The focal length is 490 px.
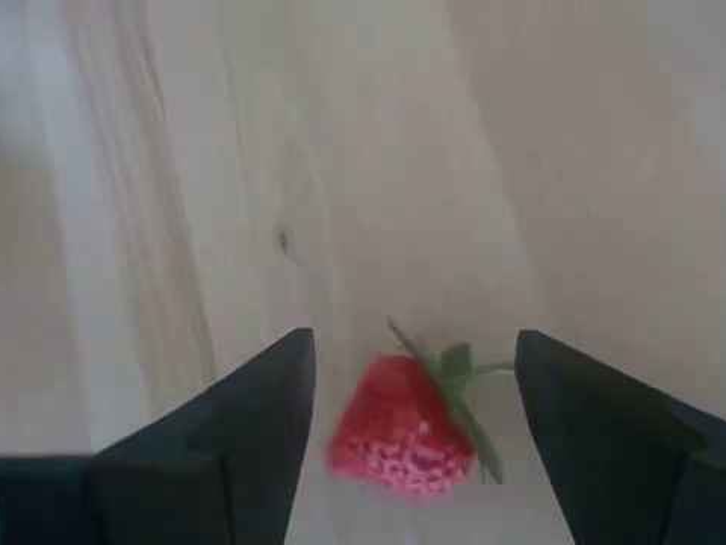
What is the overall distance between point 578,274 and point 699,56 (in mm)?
65

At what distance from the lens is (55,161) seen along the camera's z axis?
17.4 centimetres

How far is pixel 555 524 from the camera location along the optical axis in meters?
0.118

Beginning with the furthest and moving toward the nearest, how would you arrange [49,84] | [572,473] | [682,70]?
1. [49,84]
2. [682,70]
3. [572,473]

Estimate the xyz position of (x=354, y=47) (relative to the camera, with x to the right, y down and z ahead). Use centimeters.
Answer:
(-0.2, -6.9, 14.9)

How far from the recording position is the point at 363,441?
0.116m

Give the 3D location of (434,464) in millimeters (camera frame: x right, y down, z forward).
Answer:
(17, 44, 113)

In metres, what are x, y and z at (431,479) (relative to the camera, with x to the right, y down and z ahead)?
(0.016, 0.048, 0.114)

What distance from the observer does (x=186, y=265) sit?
155 millimetres

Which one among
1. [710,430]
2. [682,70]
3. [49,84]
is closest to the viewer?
[710,430]

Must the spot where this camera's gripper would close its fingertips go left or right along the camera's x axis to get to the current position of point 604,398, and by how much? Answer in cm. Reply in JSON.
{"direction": "right", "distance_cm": 2.3}

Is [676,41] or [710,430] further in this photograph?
[676,41]

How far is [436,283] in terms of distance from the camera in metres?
0.134

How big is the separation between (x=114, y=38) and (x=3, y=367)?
0.391 feet

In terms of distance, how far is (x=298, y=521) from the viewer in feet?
0.444

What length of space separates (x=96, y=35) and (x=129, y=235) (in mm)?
76

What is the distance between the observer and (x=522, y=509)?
121 mm

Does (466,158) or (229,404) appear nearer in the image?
(229,404)

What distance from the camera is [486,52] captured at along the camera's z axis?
13.8 cm

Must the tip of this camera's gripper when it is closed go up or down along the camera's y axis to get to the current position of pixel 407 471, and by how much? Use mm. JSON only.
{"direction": "down", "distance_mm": 28}

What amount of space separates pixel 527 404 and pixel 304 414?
1.84 inches

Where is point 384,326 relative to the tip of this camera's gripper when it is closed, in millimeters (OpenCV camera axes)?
(-8, -3, 27)

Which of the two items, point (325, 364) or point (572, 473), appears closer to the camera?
point (572, 473)

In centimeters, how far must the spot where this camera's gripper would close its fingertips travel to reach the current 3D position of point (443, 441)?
2.2

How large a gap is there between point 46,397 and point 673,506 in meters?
0.176

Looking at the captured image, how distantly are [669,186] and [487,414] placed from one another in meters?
0.074

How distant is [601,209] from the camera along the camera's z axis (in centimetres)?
12.5
